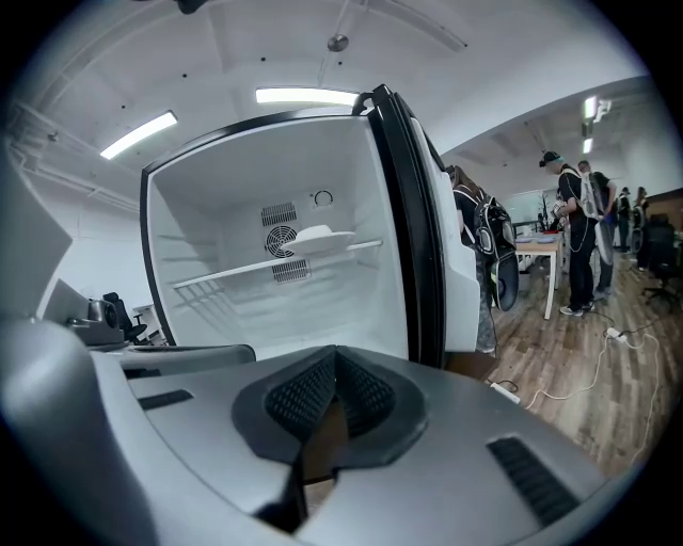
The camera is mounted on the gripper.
**Give the pixel coordinates of the fridge door.**
(411, 225)

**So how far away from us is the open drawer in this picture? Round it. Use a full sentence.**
This photo doesn't show any open drawer.

